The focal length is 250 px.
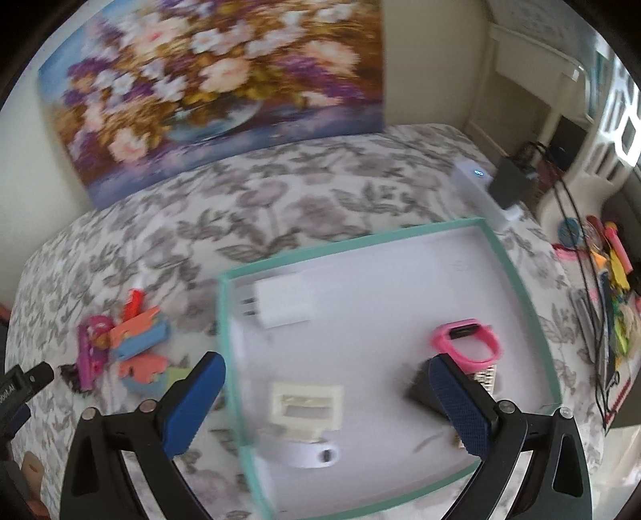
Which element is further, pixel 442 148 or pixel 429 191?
pixel 442 148

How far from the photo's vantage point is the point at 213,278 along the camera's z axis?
9.73 inches

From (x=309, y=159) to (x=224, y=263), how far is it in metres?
0.200

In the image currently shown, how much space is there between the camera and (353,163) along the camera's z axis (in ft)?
1.062

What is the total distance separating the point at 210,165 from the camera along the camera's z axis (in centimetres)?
34.6

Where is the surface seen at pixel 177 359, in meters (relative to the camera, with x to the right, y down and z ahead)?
(-0.148, 0.079, 0.207)

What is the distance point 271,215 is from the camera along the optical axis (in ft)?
0.930

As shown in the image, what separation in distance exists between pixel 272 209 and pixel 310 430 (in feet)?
0.798

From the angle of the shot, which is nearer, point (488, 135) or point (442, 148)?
point (442, 148)

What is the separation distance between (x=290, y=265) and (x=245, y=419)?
145 mm

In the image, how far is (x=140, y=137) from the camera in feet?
0.878

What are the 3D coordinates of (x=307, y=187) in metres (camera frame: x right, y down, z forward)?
(-0.022, -0.122, 0.303)

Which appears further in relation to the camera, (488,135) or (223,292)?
(488,135)

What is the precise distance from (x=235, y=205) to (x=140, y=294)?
0.543ft

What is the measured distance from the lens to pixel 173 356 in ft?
0.686

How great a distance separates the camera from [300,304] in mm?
200

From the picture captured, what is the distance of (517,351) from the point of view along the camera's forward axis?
19.1cm

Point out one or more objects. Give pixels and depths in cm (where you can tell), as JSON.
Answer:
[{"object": "pink band", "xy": [467, 344]}, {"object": "teal-rimmed box", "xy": [501, 257], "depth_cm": 22.1}, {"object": "power strip", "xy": [479, 188], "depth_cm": 26.5}, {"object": "white charger", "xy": [281, 302], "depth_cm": 20.1}]
